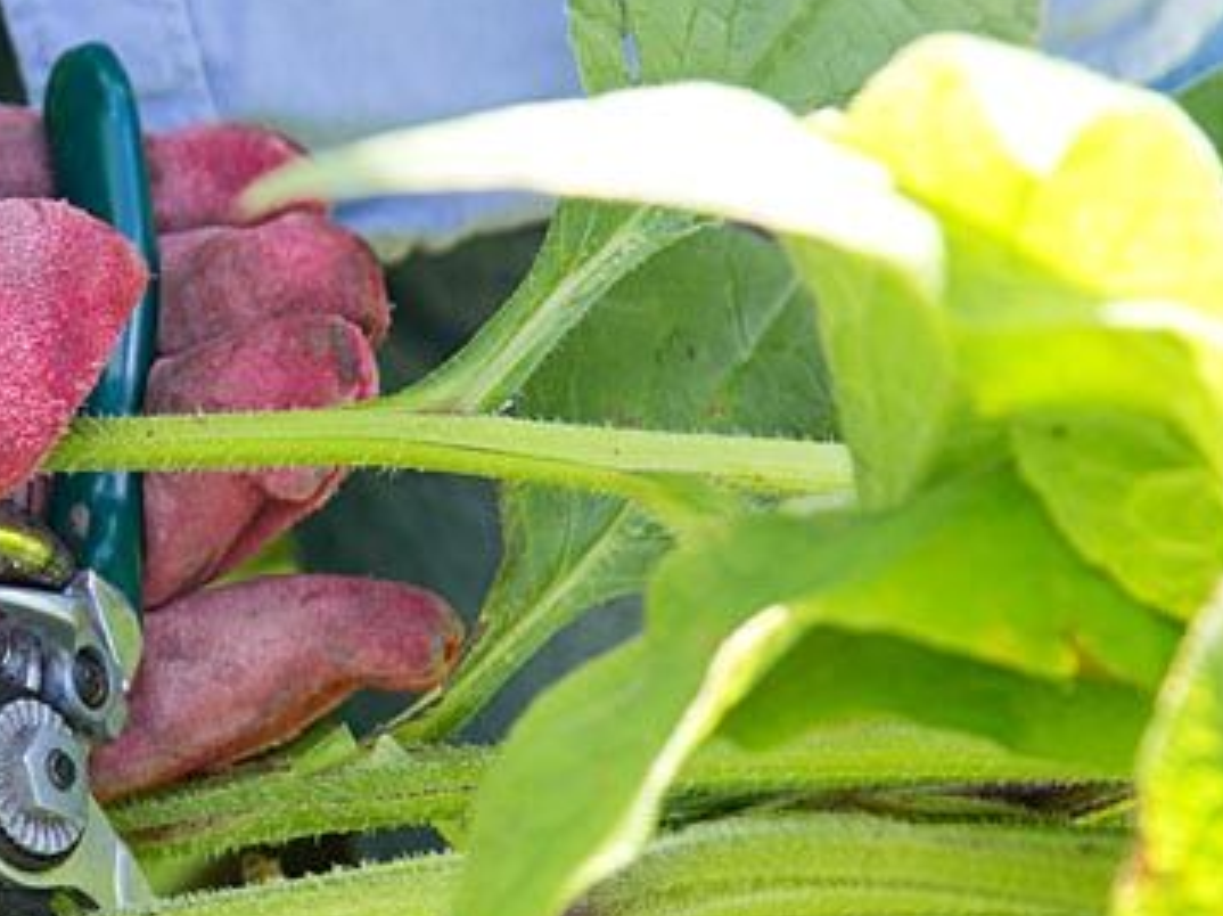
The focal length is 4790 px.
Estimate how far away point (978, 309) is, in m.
0.64
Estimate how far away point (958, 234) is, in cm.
64.2
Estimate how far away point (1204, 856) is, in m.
0.63
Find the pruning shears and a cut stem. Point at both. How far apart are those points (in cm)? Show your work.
Pruning shears: at (42, 586), depth ~ 84.0 cm
Cut stem: at (476, 452), depth ~ 80.4 cm
Offset across the image ~ 7.6 cm
Depth offset = 84.0 - 80.4 = 3.6 cm
Straight-line distance = sqrt(offset across the image**2 + depth offset**2) = sqrt(7.6**2 + 3.6**2) = 8.4 cm
